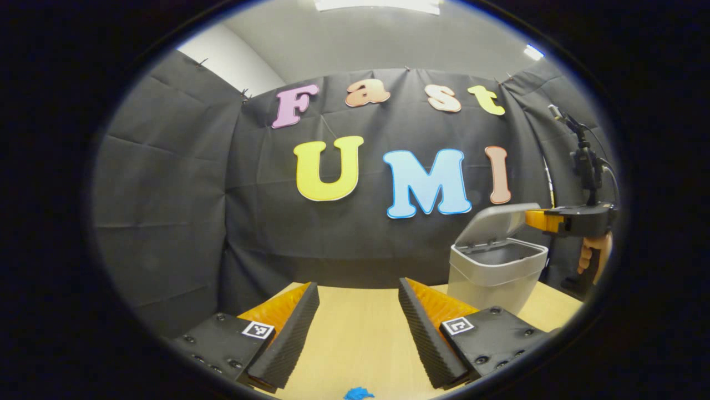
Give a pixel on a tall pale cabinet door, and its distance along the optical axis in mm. I don't see a tall pale cabinet door.
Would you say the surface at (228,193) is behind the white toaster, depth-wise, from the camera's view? This image doesn't seem to have a white toaster in it.
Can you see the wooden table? yes
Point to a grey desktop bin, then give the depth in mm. (488,275), 242 millimetres
